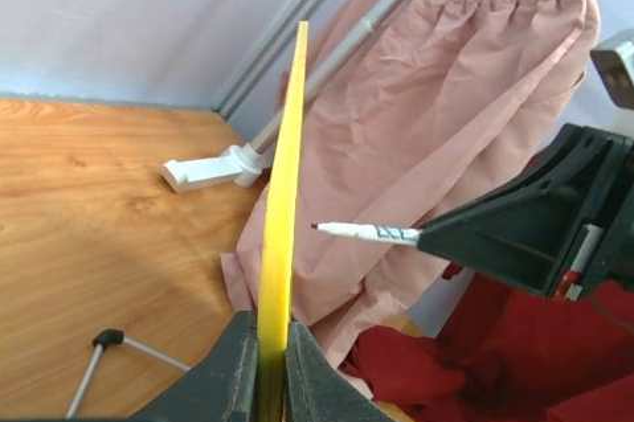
[request] By how much, and which way, is the marker off to the side of the gripper?
[reply] right: 57mm
[request] camera to the marker distance pls
[reply] 363mm
